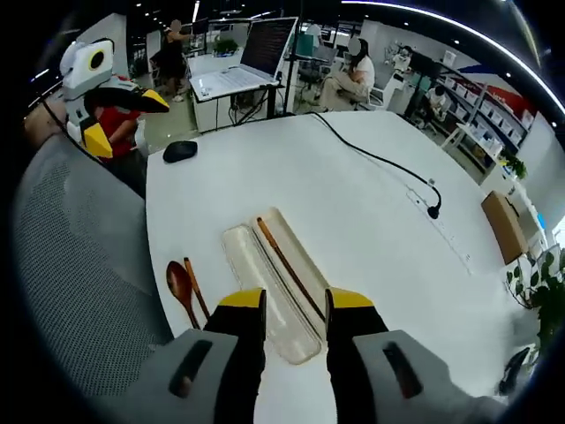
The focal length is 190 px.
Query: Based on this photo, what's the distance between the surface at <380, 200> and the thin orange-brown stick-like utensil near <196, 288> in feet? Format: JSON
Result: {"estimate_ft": 1.3}
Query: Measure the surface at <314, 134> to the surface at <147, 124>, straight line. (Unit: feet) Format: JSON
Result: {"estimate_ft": 9.9}
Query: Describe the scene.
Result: A gripper with yellow-tipped jaws reaches over a white table holding a brown spoon, thin brown sticks and an open, pale, long case. A black cable lies across the table. Behind it is a busy office with people, a laptop, shelves and plants.
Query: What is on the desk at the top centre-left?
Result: It is an open laptop with a dark screen showing lines of text.
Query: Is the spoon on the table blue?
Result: No, it's brown.
